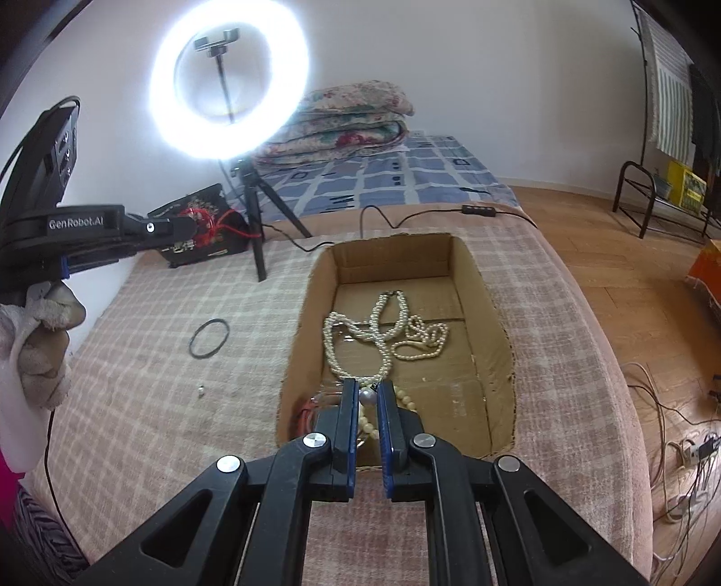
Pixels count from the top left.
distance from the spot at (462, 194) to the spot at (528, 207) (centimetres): 91
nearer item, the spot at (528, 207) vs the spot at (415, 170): spot at (415, 170)
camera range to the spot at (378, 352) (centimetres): 28
